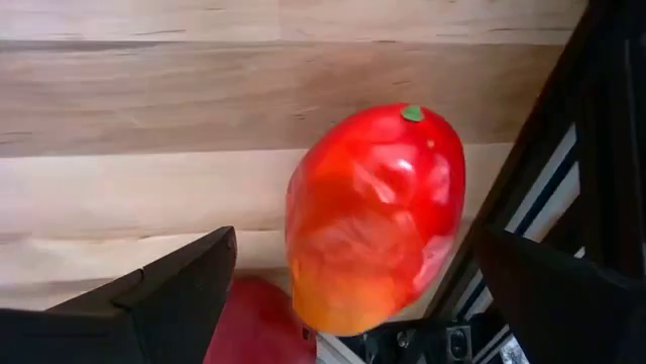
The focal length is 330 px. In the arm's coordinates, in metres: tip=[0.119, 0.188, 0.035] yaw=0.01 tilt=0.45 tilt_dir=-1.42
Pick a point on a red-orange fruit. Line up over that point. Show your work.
Red-orange fruit: pixel (373, 211)
Spot straight below the gripper: (361, 237)
Error right in the image: about 0.003 m
Error up in the image: about 0.014 m
Image right, in the arm's axes = (cos(yaw), sin(yaw)) = (cos(0.01), sin(0.01)) = (1.000, 0.010)
Image up, in the arm's axes = (-sin(yaw), cos(yaw)) = (-0.010, 1.000)
Move = error right * image right + error up * image up = 0.003 * (1.000, 0.010) + 0.014 * (-0.010, 1.000) = (0.003, 0.014) m
Goal = tip + move = (0.119, 0.188) + (0.003, 0.014) = (0.122, 0.202) m
Distance to move = sqrt(0.003^2 + 0.014^2) = 0.014 m
Lined up already (within 0.02 m)? 0.014 < 0.02, so yes
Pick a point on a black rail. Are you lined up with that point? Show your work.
Black rail: pixel (561, 186)
Spot straight below the gripper: (361, 237)
Error right in the image: about 0.096 m
Error up in the image: about -0.015 m, ignoring height (the point only appears above the landing spot because of the viewpoint)
Image right, in the arm's axes = (cos(yaw), sin(yaw)) = (cos(0.01), sin(0.01)) = (1.000, 0.010)
Image up, in the arm's axes = (-sin(yaw), cos(yaw)) = (-0.010, 1.000)
Move = error right * image right + error up * image up = 0.096 * (1.000, 0.010) + (-0.015) * (-0.010, 1.000) = (0.096, -0.014) m
Goal = tip + move = (0.119, 0.188) + (0.096, -0.014) = (0.215, 0.174) m
Distance to move = sqrt(0.096^2 + (-0.014)^2) = 0.097 m
Lined up (within 0.02 m)? 0.097 >= 0.02, so no
